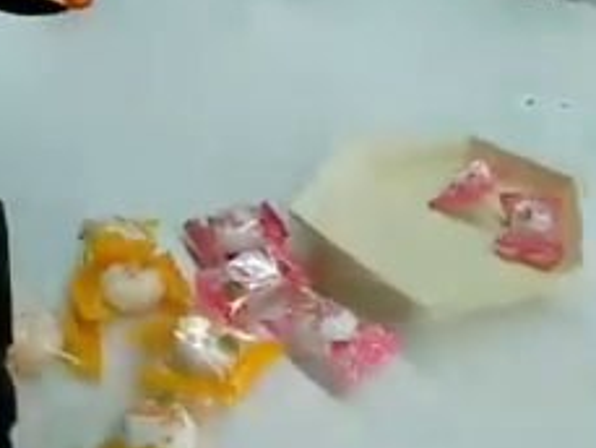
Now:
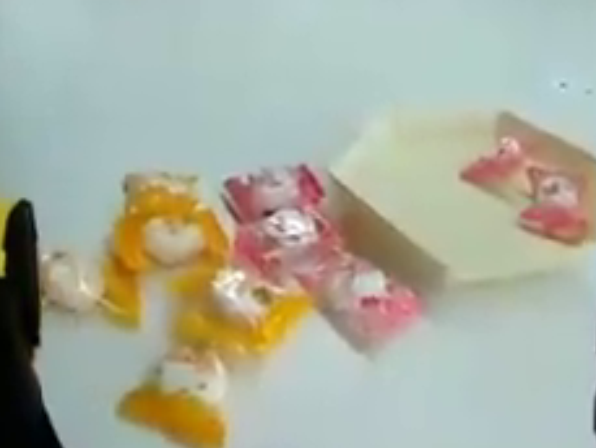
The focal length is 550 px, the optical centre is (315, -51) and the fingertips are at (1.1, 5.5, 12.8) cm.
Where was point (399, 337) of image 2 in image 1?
[373, 378]
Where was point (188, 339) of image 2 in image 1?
[153, 392]
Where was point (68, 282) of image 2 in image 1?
[27, 338]
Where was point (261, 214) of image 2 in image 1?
[223, 258]
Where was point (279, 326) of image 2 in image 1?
[248, 375]
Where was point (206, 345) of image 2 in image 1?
[172, 397]
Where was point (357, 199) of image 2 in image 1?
[322, 237]
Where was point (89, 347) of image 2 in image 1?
[51, 402]
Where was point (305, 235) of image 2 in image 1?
[270, 278]
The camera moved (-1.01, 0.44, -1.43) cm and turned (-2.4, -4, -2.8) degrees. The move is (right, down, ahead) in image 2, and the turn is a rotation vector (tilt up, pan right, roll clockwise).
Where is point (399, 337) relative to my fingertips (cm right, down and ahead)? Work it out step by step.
In image 1: (373, 378)
Lens distortion: too large to triangulate
Depth ≈ 24.2 cm
Right of the camera ≈ 4.6 cm
Down from the camera ≈ 21.1 cm
Offset = (right, down, depth) − fingertips = (4.6, 21.1, 24.2) − (1.1, 5.5, 12.8) = (3.5, 15.6, 11.4) cm
If I closed now, would that point be between the fingertips? no
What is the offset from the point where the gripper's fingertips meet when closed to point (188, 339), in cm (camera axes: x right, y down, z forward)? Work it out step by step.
In image 1: (153, 392)
Lens distortion: too large to triangulate
Depth ≈ 20.9 cm
Right of the camera ≈ -6.1 cm
Down from the camera ≈ 18.7 cm
Offset = (right, down, depth) − fingertips = (-6.1, 18.7, 20.9) − (1.1, 5.5, 12.8) = (-7.2, 13.2, 8.1) cm
If I closed now, would that point be between the fingertips? no
